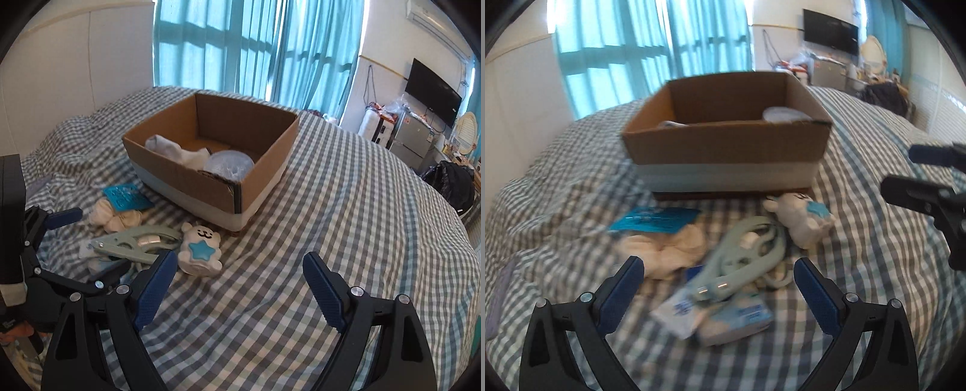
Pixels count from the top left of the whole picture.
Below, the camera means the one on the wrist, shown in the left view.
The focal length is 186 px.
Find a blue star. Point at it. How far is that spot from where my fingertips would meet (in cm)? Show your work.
Where the fingertips would meet: pixel (241, 252), depth ≈ 12.9 cm
Blue star: pixel (199, 251), depth ≈ 19.4 cm
Ahead = object depth − fingertip depth = 19.4 − 12.9 = 6.5 cm
Right of the fingertips ≈ -4.5 cm
Down from the fingertips ≈ 1.7 cm
Straight-line distance = √(ahead² + right² + down²) = √(6.5² + (-4.5)² + 1.7²) = 8.1 cm
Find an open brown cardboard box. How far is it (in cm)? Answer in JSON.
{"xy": [200, 184], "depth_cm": 19.1}
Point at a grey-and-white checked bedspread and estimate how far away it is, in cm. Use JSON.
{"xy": [330, 217], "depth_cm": 24.9}
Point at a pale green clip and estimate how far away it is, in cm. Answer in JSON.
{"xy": [135, 240], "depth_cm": 20.2}
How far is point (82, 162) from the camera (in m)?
0.314
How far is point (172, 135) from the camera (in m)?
0.327
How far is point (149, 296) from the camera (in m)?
0.070
